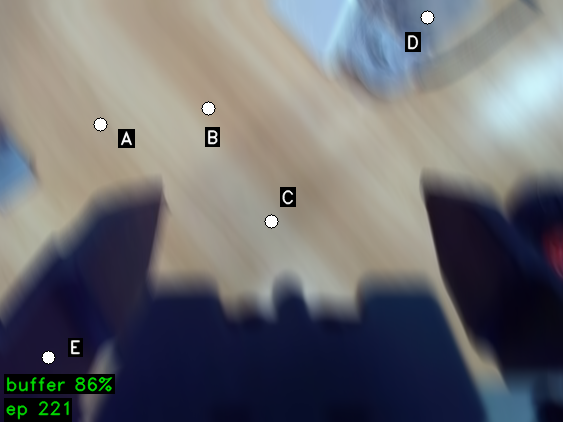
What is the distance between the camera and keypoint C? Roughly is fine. Roughly 12 in.
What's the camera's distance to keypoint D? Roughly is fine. Roughly 9 in.
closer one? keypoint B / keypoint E Keypoint E.
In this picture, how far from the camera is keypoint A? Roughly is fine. Roughly 12 in.
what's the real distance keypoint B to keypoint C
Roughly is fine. Roughly 5 in.
